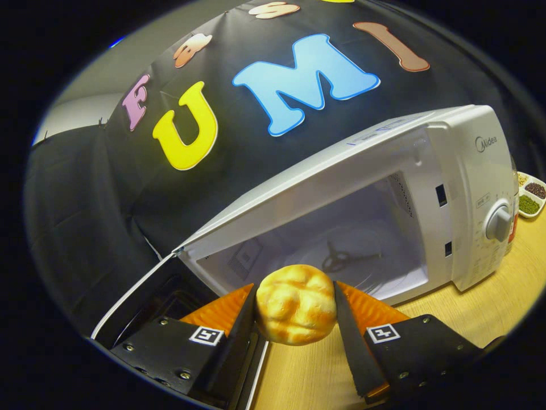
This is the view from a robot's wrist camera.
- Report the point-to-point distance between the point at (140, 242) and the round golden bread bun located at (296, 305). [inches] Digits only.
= 38
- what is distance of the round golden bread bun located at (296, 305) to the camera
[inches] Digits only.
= 4
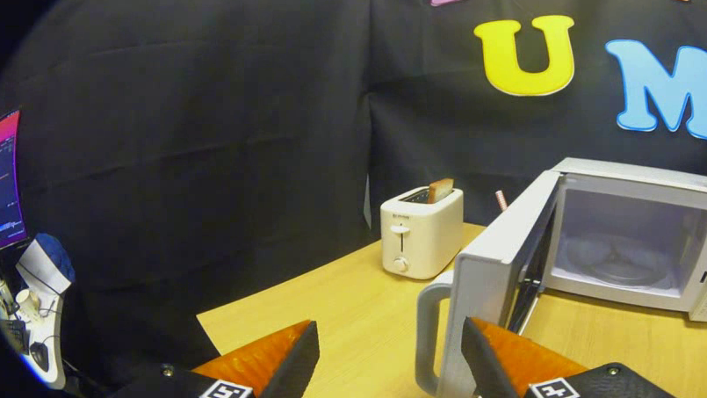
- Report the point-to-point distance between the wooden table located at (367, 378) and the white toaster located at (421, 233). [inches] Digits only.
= 12
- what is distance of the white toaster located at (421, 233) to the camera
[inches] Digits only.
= 20
